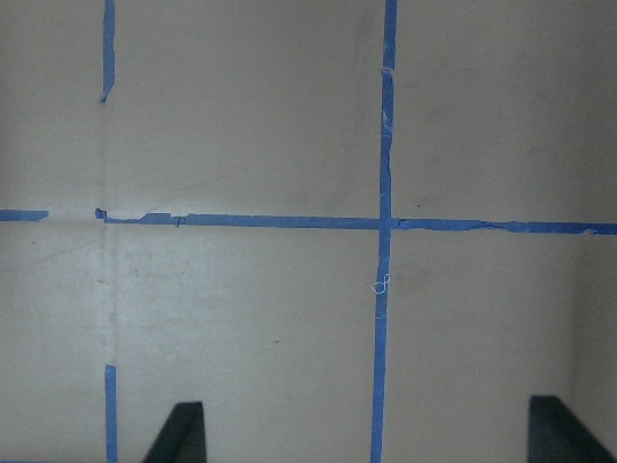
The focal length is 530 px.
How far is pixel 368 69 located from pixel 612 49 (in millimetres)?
207

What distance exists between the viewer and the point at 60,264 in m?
0.489

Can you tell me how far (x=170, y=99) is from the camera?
466 mm

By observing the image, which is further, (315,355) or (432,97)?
(315,355)

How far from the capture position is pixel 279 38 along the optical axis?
45.5cm

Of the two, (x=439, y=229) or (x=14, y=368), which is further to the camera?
(x=14, y=368)

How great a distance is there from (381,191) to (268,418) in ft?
0.760

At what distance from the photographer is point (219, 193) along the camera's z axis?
0.474 m

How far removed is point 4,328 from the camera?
499mm

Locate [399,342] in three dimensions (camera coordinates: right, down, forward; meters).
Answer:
(0.082, 0.100, 0.480)

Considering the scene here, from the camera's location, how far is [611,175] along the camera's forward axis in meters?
0.453

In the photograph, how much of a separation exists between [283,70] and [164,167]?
0.135 metres

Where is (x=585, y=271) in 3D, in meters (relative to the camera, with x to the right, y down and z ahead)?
(0.244, 0.035, 0.463)

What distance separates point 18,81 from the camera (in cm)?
47.2

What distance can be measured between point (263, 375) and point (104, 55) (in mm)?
316

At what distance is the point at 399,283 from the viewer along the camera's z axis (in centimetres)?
47.4

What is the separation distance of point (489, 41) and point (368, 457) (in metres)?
0.386

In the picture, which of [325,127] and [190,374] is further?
[190,374]

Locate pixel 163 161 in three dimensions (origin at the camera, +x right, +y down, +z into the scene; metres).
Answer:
(-0.128, -0.062, 0.473)

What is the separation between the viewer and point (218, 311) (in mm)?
486
